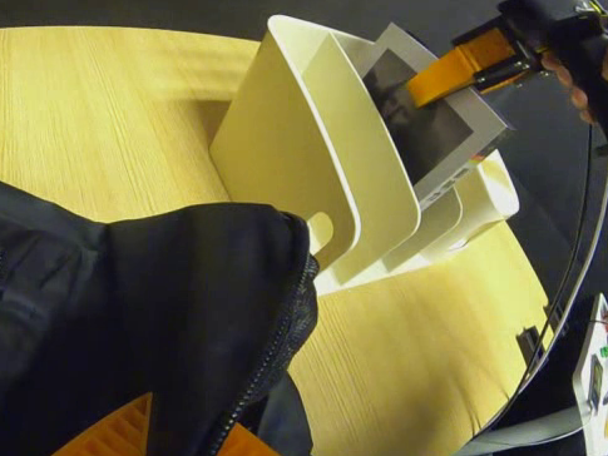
Locate the white bookshelf and estimate the distance from the camera (mm).
x=330, y=154, 306 mm
Give me the depth of the surface at x=494, y=143. [mm]
333 mm
Locate the wooden table with one point.
x=68, y=103
